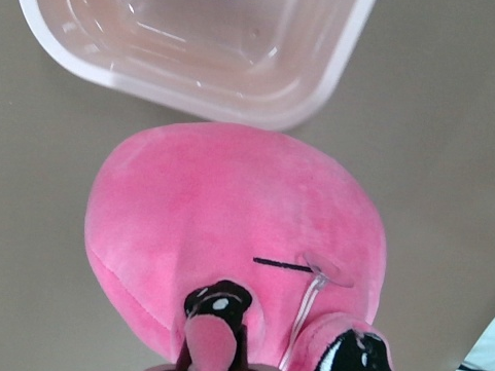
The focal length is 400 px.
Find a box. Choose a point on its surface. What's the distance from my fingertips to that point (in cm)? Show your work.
Where the fingertips would meet: pixel (217, 346), depth ≈ 16.4 cm
Box: pixel (201, 37), depth ≈ 40.8 cm
Ahead = object depth − fingertip depth = 40.8 − 16.4 = 24.4 cm
Right of the fingertips ≈ -3.2 cm
Down from the fingertips ≈ -22.9 cm
Total distance = √(ahead² + right² + down²) = √(24.4² + (-3.2)² + (-22.9)²) = 33.6 cm
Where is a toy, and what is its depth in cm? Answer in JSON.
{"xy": [232, 232], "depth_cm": 18.2}
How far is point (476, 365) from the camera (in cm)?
65.7
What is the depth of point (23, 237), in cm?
52.6
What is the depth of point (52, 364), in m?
0.639
